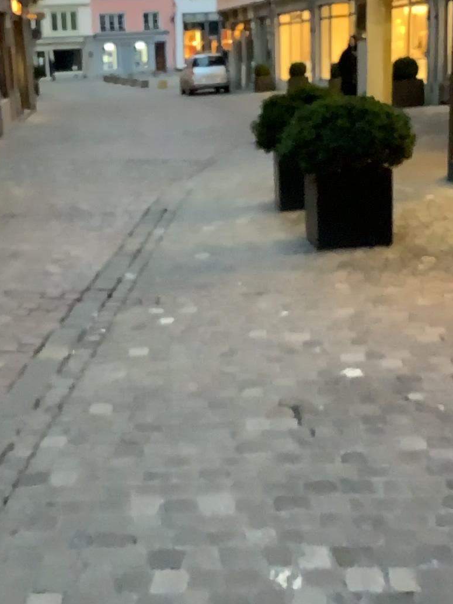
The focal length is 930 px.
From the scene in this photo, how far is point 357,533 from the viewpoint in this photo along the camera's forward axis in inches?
101

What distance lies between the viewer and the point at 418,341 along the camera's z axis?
414 cm

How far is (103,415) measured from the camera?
11.4ft

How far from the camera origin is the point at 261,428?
331 cm

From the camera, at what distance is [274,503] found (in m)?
2.76

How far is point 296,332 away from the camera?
4.36 meters

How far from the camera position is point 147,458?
122 inches
